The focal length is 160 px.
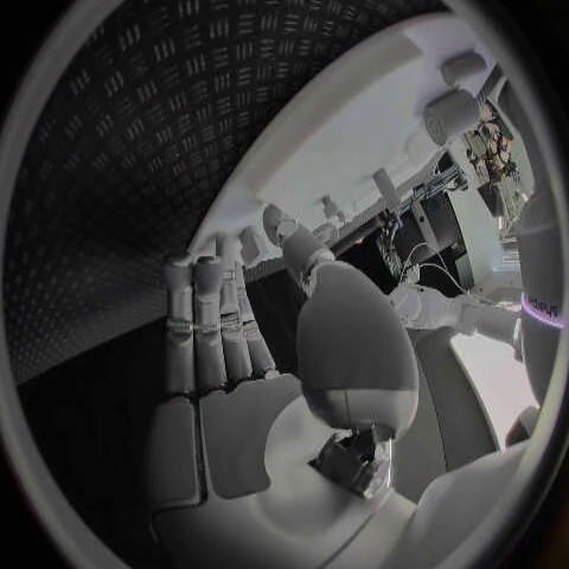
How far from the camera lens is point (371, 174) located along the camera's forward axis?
0.416ft

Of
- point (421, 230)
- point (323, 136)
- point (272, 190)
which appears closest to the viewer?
point (323, 136)

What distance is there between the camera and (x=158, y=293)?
0.144 m

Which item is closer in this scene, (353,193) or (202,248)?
(202,248)

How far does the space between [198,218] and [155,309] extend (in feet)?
0.462

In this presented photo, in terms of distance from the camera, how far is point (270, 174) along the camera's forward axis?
0.243 feet

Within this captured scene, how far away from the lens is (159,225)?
8.0 cm

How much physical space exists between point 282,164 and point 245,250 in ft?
0.204

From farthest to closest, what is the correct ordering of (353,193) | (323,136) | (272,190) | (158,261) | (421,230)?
(421,230), (353,193), (158,261), (272,190), (323,136)

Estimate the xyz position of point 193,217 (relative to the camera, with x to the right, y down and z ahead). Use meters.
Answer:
(-0.059, -0.036, 0.096)

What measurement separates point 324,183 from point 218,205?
72 mm

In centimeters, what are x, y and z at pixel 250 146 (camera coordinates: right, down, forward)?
(-1.6, -6.0, 7.5)

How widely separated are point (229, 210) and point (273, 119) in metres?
0.052

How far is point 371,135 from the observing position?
0.239ft

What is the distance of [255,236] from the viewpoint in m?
0.130

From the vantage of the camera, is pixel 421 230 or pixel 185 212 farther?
pixel 421 230

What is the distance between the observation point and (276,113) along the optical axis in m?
0.064

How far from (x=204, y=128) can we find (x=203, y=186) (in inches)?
1.25

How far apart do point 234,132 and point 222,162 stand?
1.6 cm

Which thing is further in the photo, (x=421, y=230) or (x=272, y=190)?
(x=421, y=230)

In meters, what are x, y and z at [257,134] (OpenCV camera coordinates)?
(-0.012, -0.063, 0.070)

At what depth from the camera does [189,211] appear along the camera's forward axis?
0.291 ft

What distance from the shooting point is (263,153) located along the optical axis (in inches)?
2.78
